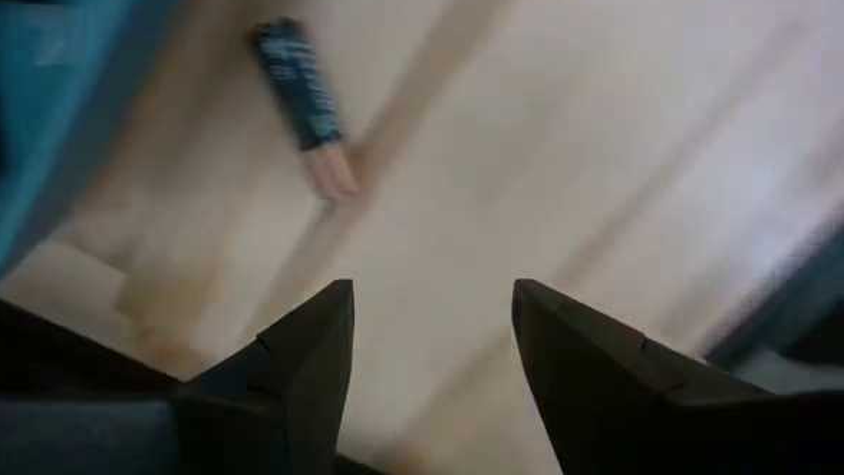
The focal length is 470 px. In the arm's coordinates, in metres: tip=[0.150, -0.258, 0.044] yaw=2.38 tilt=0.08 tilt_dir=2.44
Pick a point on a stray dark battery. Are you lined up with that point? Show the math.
Stray dark battery: pixel (302, 95)
Going straight down, the gripper lands at: (409, 230)
Gap right in the image ≈ -0.031 m
Gap up in the image ≈ 0.045 m
Image right, in the arm's axes = (cos(yaw), sin(yaw)) = (cos(2.38), sin(2.38)) = (-0.724, 0.690)
Image up, in the arm's axes = (-sin(yaw), cos(yaw)) = (-0.690, -0.724)
Move = gap right · image right + gap up · image up = -0.031 · (-0.724, 0.690) + 0.045 · (-0.690, -0.724) = (-0.009, -0.054) m
New position = tip + move = (0.150, -0.258) + (-0.009, -0.054) = (0.141, -0.312) m
Length of the move = √((-0.009)² + (-0.054)²) = 0.055 m
Lined up (within 0.02 m)? 0.055 ≥ 0.02, so no
